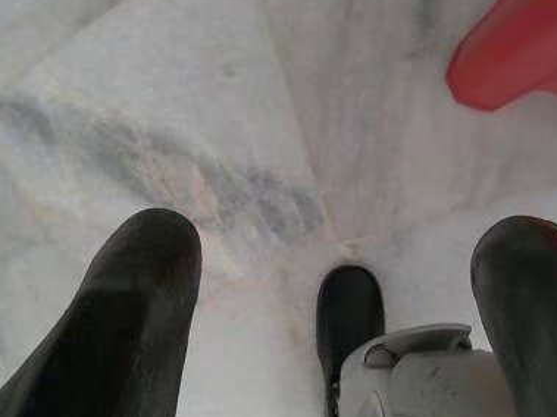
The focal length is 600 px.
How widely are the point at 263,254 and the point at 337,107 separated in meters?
0.178

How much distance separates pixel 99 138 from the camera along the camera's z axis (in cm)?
66.5

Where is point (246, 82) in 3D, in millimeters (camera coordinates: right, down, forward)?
(-36, -137, 653)

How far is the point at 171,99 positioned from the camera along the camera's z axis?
2.163ft

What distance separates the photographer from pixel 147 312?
0.073 meters

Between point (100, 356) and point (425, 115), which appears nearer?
point (100, 356)

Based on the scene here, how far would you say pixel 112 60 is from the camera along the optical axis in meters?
0.666

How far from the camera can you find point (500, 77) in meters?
0.535

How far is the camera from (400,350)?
32.8cm

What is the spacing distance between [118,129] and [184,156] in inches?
3.14

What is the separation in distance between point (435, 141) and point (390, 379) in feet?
1.268

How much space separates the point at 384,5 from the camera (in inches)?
25.33

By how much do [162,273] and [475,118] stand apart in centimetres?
60.4

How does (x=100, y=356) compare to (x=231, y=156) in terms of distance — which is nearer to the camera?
(x=100, y=356)

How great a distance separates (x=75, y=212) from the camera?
664mm

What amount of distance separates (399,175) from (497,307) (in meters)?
0.555

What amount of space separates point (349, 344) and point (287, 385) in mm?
96

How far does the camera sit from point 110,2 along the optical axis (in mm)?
668

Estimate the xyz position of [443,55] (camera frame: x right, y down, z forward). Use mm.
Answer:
(177, -166, 637)

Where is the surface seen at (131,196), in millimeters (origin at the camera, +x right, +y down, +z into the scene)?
(-162, -14, 660)
